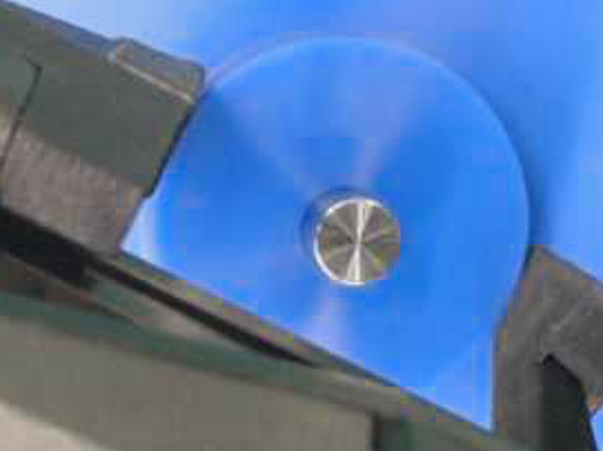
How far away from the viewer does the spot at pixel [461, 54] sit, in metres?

0.172

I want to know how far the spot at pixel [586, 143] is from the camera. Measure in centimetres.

17.4

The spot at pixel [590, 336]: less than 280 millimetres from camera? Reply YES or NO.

YES.

